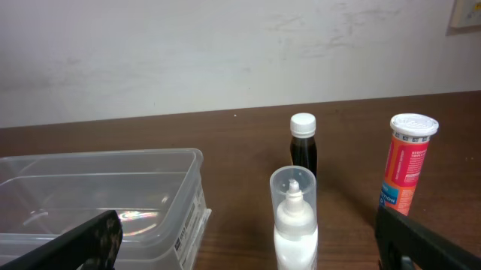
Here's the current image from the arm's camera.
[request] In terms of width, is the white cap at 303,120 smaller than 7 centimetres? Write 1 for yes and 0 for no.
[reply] 1
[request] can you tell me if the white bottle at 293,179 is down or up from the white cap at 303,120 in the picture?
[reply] down
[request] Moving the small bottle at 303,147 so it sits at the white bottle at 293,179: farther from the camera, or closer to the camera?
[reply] closer
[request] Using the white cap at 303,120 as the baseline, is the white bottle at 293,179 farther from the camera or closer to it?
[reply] closer
